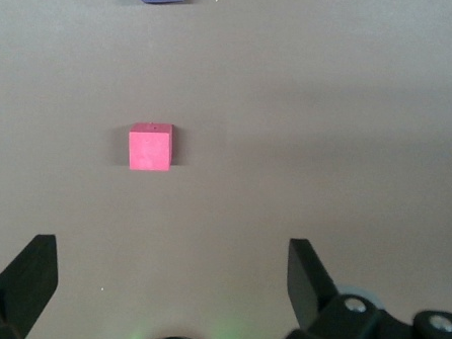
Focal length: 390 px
- Does the pinkish-red cube at 151,146 span less than 10 centimeters in width? Answer yes or no.
= yes
- With the wrist camera held in place, toward which side should the pinkish-red cube at 151,146 be moved to centre it horizontally in the image?
= right
